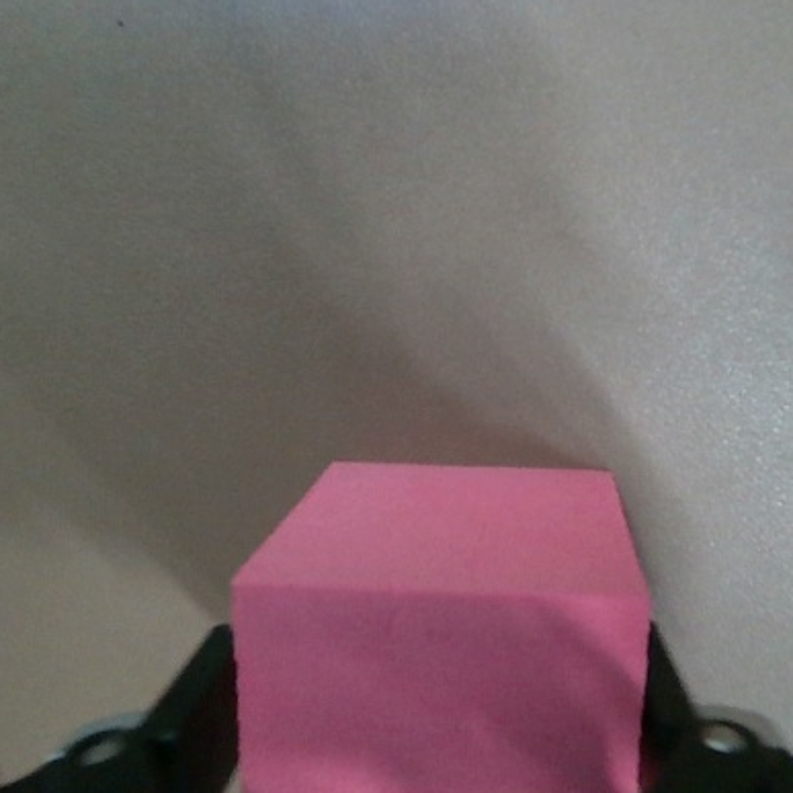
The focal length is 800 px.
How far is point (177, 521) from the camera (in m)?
0.17
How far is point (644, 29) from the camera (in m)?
0.15
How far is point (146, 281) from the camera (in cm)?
16.4
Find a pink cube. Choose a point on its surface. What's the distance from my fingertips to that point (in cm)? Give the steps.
Where the fingertips would meet: pixel (436, 646), depth: about 16.4 cm
Pink cube: pixel (439, 621), depth: about 11.0 cm
Forward = object depth - fingertip depth = 11.0 - 16.4 = -5.4 cm
Right of the fingertips: about 0.4 cm
Down from the fingertips: about -2.3 cm
Total distance = sqrt(forward^2 + right^2 + down^2) = sqrt((-5.4)^2 + 0.4^2 + (-2.3)^2) = 5.9 cm
